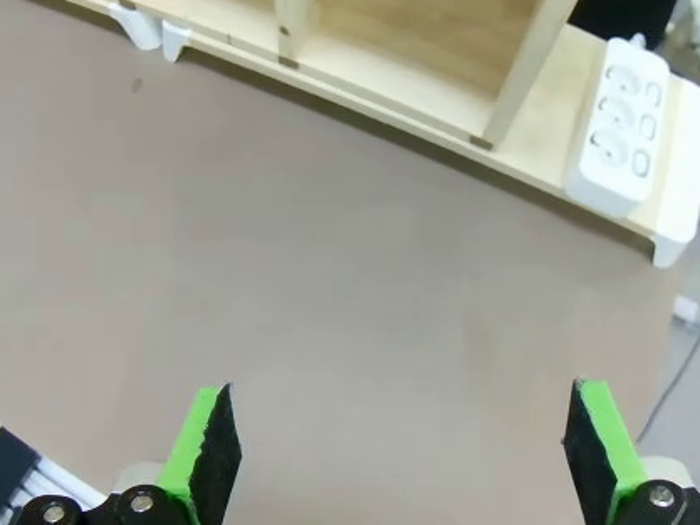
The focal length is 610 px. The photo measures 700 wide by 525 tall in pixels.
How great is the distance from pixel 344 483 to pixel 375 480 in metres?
0.03

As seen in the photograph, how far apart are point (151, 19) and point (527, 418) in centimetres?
52.8

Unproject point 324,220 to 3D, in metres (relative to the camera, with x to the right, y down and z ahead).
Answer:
(-0.023, -0.038, 0.553)

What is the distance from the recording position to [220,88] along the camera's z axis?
591mm

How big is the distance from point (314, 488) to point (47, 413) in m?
0.24

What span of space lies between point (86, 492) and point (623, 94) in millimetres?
671

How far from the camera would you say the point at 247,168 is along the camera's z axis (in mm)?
565

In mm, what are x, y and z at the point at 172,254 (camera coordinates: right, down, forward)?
(-161, -7, 535)

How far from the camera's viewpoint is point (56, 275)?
1.715 ft

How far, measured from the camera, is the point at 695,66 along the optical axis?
1.69 metres

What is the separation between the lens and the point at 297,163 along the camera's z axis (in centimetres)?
56.9

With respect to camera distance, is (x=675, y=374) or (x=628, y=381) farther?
(x=675, y=374)

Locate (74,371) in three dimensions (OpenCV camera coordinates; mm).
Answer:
(-243, 98, 496)

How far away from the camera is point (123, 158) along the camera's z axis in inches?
22.20

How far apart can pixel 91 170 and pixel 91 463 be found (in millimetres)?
277

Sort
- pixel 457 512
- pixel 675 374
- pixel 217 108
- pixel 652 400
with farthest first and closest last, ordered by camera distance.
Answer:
1. pixel 675 374
2. pixel 217 108
3. pixel 652 400
4. pixel 457 512

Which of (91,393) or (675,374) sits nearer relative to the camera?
(91,393)

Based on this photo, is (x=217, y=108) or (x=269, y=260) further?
(x=217, y=108)

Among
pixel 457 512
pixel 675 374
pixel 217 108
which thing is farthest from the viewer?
pixel 675 374

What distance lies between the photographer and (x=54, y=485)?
581 mm

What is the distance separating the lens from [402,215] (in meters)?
0.56

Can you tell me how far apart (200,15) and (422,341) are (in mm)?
368

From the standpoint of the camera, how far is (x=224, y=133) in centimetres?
57.6
